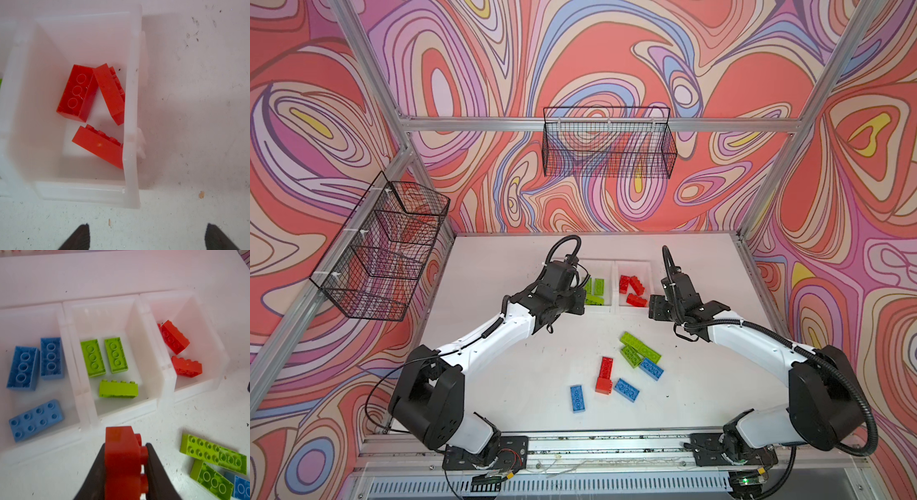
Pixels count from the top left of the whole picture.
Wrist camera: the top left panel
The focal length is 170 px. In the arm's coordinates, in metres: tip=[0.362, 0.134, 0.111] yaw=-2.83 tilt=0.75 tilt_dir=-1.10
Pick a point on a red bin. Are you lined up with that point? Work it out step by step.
Red bin: at (84, 194)
Spot straight below the gripper: (156, 211)
Gap right in the picture ≈ -0.068 m
Gap up in the picture ≈ 0.019 m
Picture right, in the arm's axes = (cos(yaw), sin(yaw)) = (cos(-2.83), sin(-2.83)) = (-0.952, -0.307)
Picture up, in the arm's axes = (-sin(yaw), cos(yaw)) = (0.307, -0.952)
Move = gap right × picture right + gap up × picture up = -0.068 × (-0.952, -0.307) + 0.019 × (0.307, -0.952) = (0.071, 0.003) m
Target = tip + move = (0.362, 0.134) + (0.071, 0.003) = (0.433, 0.137) m
Length of the move = √(0.071² + 0.003²) = 0.071 m
Lined up (within 0.02 m)? 0.071 ≥ 0.02, so no
